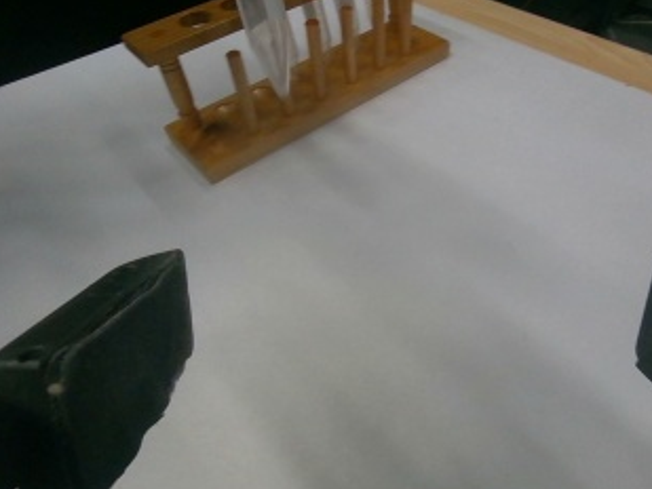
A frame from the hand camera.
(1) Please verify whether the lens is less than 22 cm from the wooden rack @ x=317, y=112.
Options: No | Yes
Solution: No
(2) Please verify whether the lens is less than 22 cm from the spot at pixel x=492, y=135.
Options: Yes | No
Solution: No
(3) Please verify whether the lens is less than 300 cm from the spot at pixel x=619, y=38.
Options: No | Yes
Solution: Yes
